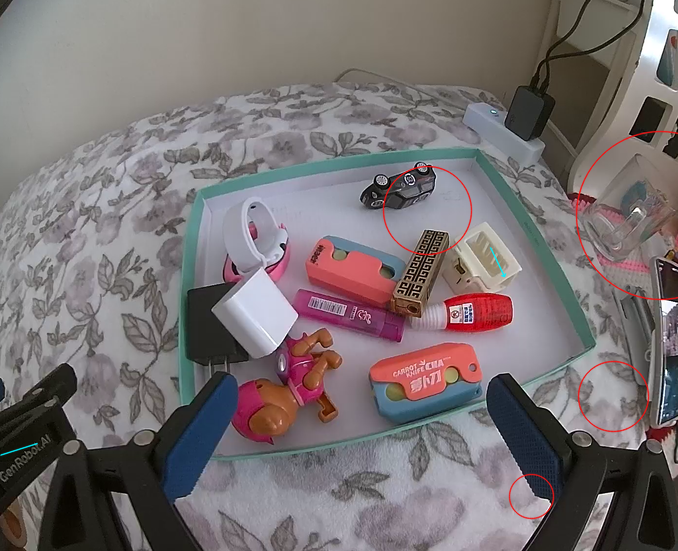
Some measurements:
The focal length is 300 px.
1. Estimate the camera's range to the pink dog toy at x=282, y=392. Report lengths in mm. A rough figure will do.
around 164 mm
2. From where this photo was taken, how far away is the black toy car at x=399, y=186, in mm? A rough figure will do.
around 246 mm
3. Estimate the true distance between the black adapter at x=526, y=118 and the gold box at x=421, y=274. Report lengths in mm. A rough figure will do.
around 267 mm
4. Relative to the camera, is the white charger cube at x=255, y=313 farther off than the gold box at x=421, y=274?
nope
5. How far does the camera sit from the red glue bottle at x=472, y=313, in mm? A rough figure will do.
around 190 mm
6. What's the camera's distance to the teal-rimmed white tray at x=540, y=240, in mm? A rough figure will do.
around 216 mm
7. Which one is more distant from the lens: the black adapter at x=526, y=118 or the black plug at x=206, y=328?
the black adapter
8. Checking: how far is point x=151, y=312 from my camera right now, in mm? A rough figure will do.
around 230 mm
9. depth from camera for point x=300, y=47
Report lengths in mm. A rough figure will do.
around 409 mm
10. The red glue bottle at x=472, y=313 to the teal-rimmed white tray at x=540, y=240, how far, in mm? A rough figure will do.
around 104 mm
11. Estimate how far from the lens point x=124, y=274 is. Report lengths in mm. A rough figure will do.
around 255 mm
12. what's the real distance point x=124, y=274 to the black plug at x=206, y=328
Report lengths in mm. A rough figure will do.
around 154 mm
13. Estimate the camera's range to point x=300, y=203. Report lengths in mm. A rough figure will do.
around 279 mm
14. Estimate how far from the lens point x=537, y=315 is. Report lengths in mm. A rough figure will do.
around 207 mm
